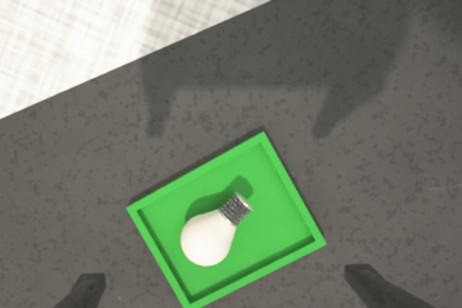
Tell me how much farther the gripper must advance to line up with the bulb at <214, 232>.
8.2cm.
how much do we translate the arm in the plane at right angles to the fingers to target pixel <68, 17>
Left: 10.3cm, up: 12.9cm.
Check: the tray at <255, 238> lies to the left of the end effector? Yes or no?
No.
Which way and how far, on each of its three axes, should the hand travel to reach pixel <448, 85>?
Right: 15.7cm, up: 8.1cm, forward: 10.9cm.
Would the gripper still be short of the tray at <255, 238> after advancing 15cm in the direction it points? Yes or no?
No.
